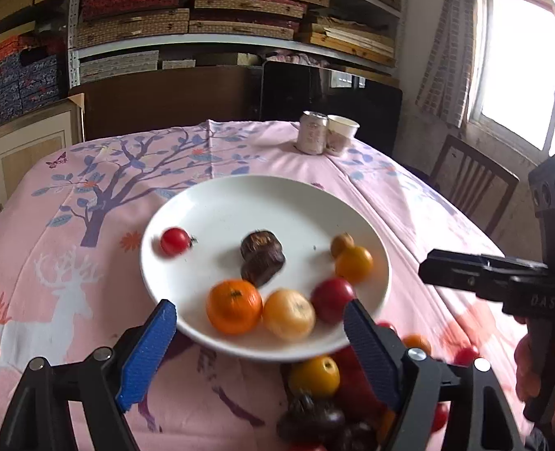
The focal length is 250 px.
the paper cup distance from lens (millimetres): 533
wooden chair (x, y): (472, 180)
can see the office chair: false
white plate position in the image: (222, 201)
